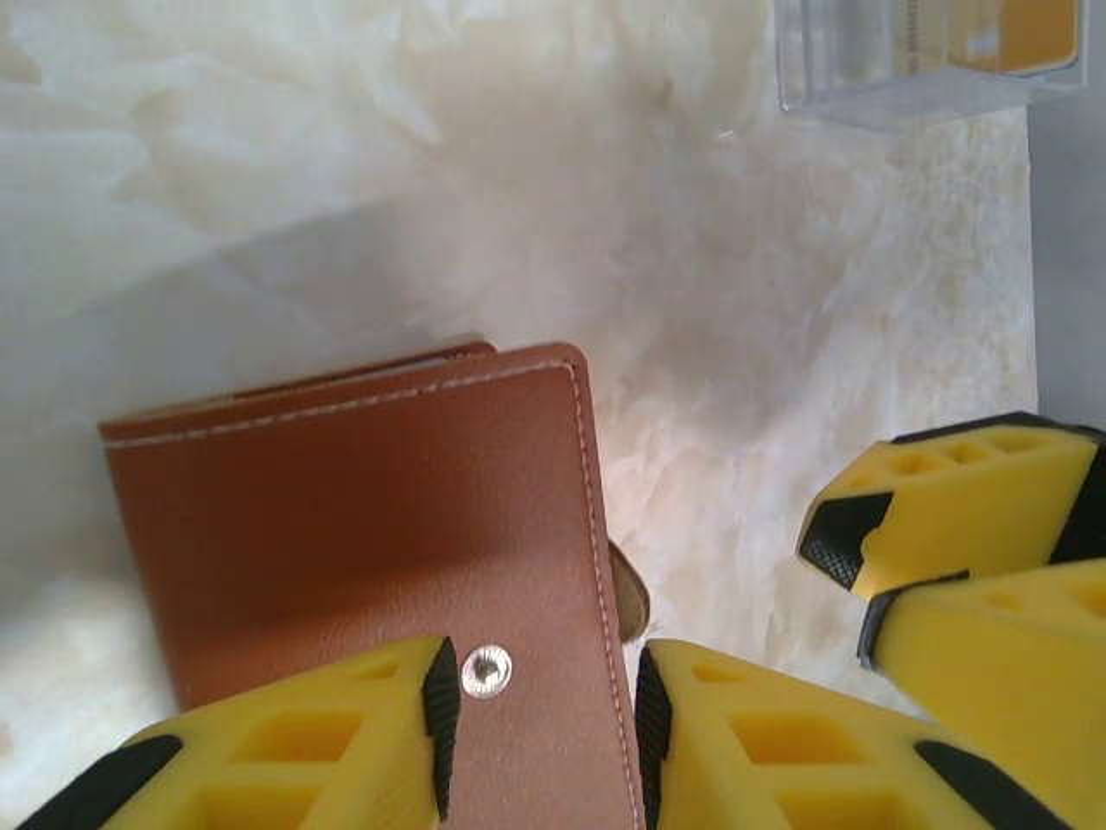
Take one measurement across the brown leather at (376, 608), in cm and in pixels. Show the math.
Real size ≈ 7.3 cm
Edge pixels: (159, 637), (610, 579)
Size in pixels = sqrt((610 - 159)^2 + (637 - 579)^2) = 455 px
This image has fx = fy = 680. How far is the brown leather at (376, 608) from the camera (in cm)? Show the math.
Distance from the camera = focal length * real size / size in pixels = 680 * 7.3 / 455 = 10.9 cm
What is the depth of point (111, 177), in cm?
10.5
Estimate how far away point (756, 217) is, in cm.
22.7
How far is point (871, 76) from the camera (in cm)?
28.0
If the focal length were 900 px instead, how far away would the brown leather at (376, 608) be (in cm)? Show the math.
Distance from the camera = focal length * real size / size in pixels = 900 * 7.3 / 455 = 14.4 cm
